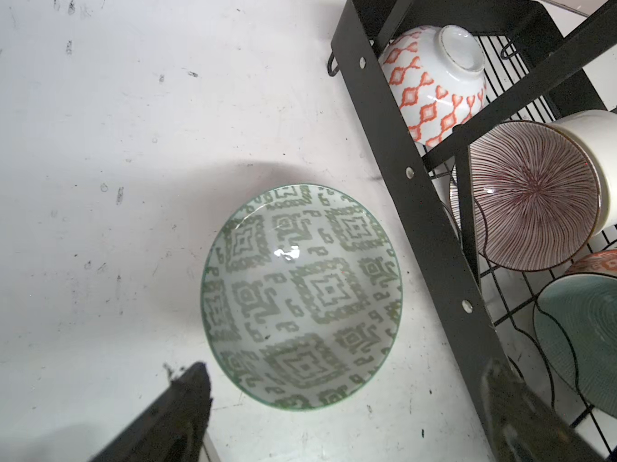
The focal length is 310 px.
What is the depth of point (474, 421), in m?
0.242
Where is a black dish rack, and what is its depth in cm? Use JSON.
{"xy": [429, 198], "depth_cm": 21.0}
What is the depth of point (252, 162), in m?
0.249
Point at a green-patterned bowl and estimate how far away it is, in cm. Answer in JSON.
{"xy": [302, 298], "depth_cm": 22.0}
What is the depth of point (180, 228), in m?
0.214
